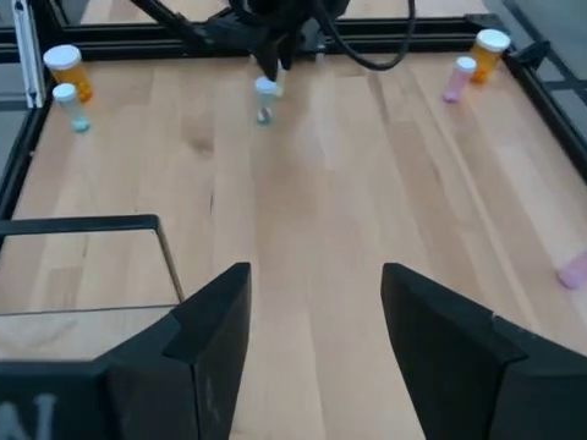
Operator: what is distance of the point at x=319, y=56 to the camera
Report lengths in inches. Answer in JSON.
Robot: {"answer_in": 25.6}
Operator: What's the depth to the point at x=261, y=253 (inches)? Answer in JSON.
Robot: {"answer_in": 17.4}
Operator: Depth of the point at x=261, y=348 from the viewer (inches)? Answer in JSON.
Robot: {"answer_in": 15.1}
